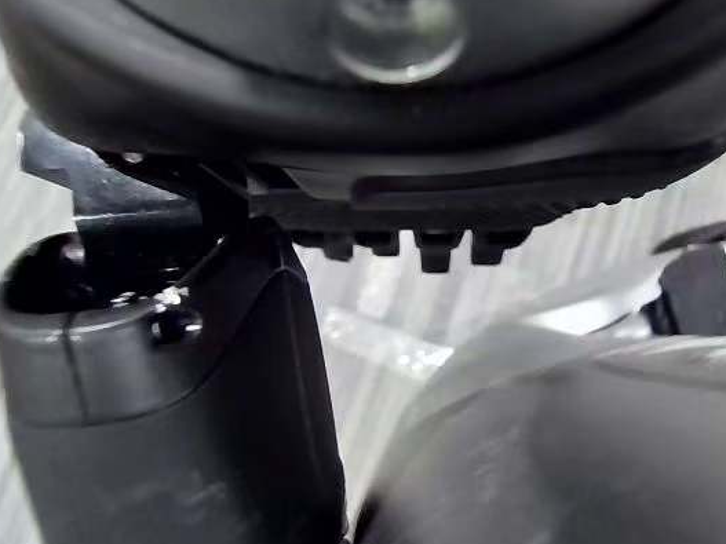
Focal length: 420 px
the surface at column 569, row 448 camera range: 0.14 metres
the surface at column 305, row 515 distance from lens: 0.07 metres
straight-line distance the surface at column 360, row 207 to the surface at column 617, row 398: 0.13 metres
farther from camera (the surface at column 116, row 21 vs the surface at column 617, row 398): the surface at column 617, row 398
viewer distance to the surface at column 575, row 398: 0.13 metres
